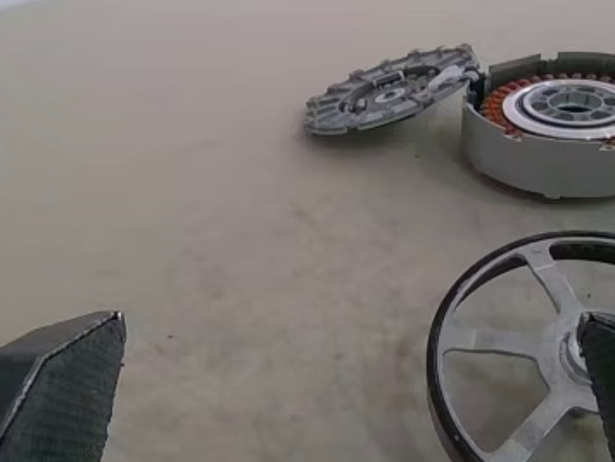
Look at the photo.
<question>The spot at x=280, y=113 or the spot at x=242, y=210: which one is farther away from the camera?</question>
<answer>spot at x=280, y=113</answer>
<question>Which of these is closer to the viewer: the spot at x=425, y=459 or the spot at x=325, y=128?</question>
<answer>spot at x=425, y=459</answer>
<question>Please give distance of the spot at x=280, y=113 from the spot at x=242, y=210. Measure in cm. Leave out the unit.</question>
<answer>9.2</answer>
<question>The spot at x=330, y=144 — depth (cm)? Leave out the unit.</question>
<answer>33.9</answer>
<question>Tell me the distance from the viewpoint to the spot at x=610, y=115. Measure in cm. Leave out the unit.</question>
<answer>29.2</answer>
